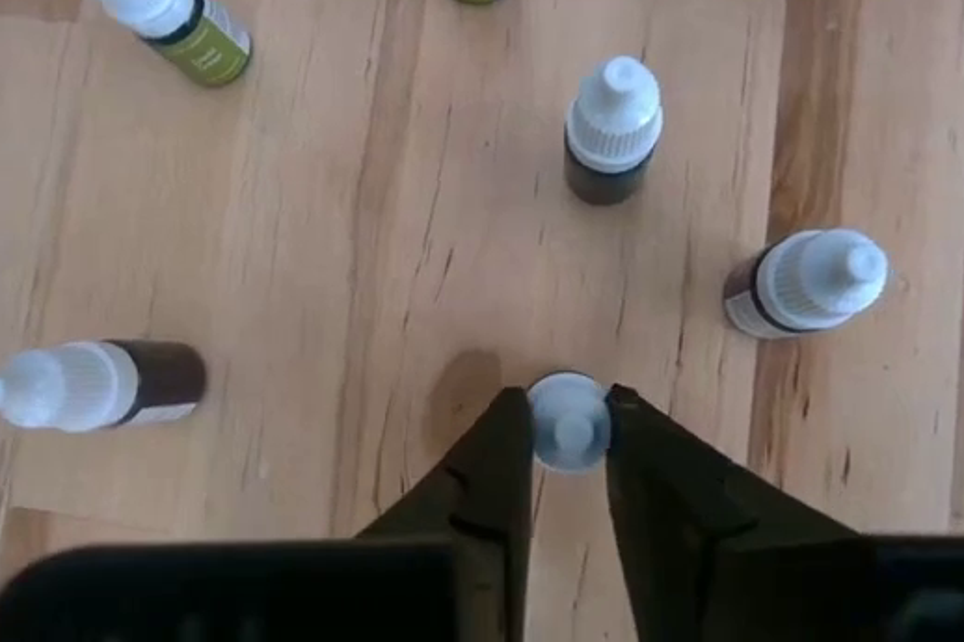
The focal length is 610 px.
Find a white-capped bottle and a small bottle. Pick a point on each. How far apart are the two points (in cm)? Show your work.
White-capped bottle: pixel (613, 114), depth: about 10.2 cm
Small bottle: pixel (80, 387), depth: about 11.1 cm
Gap across the image: about 10.8 cm
Depth gap = 11.1 - 10.2 = 0.9 cm
Straight-line distance = sqrt(gap across the image^2 + depth gap^2) = sqrt(10.8^2 + 0.9^2) = 10.8 cm
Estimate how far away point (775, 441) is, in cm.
13.5
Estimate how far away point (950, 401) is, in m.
0.13
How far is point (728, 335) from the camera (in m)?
0.14
